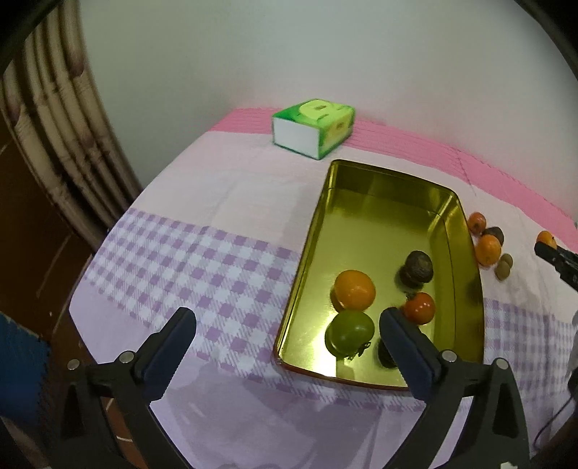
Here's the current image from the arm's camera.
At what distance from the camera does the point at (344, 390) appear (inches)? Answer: 6.2 in or so.
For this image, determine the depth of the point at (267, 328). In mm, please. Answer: It's 193 mm away.
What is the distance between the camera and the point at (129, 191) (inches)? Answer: It's about 34.5 in away.
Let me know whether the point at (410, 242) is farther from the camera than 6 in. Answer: yes
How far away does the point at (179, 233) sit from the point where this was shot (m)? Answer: Its depth is about 0.261 m.
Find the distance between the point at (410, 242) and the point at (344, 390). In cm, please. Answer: Approximately 18.3 cm.
